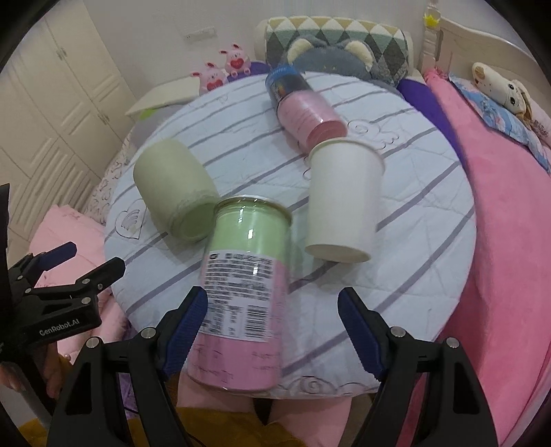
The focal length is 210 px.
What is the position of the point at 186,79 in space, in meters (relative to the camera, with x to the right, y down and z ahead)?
(-0.591, -1.096, 1.103)

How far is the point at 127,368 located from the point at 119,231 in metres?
0.250

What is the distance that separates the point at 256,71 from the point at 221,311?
3.195ft

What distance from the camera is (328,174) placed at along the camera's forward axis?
15.4 cm

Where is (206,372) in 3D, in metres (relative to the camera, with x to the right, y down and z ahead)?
(-0.038, 0.081, 0.103)

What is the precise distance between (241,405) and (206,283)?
1.110ft

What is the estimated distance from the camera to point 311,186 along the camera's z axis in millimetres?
172

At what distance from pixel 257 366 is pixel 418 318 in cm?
14.0

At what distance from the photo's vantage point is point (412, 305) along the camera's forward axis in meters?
0.148

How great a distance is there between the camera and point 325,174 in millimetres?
156

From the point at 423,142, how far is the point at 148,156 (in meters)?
0.353

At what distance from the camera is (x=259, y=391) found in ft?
0.337

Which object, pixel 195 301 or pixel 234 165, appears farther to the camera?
pixel 234 165

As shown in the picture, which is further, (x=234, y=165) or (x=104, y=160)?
(x=104, y=160)

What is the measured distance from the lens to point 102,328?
45.7 cm

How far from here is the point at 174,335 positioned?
0.237 feet

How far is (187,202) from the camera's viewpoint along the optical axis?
0.168 meters

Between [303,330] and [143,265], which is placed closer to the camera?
[303,330]

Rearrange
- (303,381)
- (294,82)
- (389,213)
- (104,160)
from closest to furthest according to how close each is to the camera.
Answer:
(303,381), (389,213), (294,82), (104,160)

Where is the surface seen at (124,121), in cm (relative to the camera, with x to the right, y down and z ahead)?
(-131.1, -101.9, 135.3)

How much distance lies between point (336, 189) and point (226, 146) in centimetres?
19.3

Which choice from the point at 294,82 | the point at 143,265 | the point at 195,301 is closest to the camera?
the point at 195,301

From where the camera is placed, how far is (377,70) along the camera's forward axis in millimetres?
591
